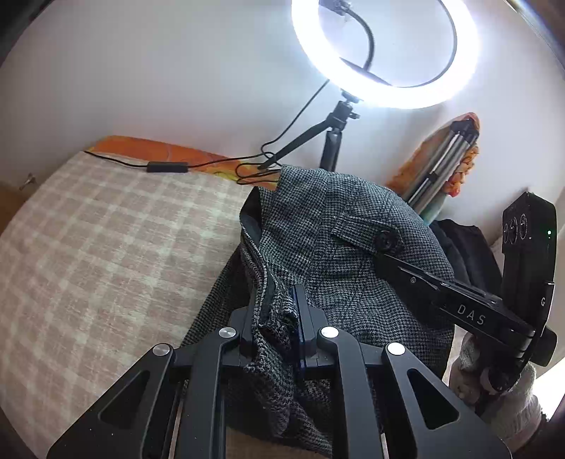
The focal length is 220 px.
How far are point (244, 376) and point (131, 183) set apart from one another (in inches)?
12.09

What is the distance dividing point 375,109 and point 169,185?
1.239 feet

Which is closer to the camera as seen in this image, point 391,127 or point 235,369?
point 235,369

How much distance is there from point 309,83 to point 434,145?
26.8 cm

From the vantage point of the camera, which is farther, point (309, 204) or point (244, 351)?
point (309, 204)

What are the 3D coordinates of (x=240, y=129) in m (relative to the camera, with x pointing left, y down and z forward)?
(0.072, -0.197, 0.368)

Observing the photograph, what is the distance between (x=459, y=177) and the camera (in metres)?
0.300

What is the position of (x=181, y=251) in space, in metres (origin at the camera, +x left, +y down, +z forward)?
(0.106, 0.019, 0.218)

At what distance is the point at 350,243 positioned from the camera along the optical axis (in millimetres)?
183

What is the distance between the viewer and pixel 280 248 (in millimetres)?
175

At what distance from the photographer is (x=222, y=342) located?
2.83 inches

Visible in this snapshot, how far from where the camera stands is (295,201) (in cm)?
19.9

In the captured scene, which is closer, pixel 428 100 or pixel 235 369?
pixel 235 369

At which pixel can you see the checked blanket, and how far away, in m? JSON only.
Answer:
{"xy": [106, 254], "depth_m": 0.177}

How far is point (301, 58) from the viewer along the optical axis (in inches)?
10.70

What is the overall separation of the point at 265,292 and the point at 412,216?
0.158 metres

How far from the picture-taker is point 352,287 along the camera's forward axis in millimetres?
159

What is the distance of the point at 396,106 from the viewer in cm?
23.6
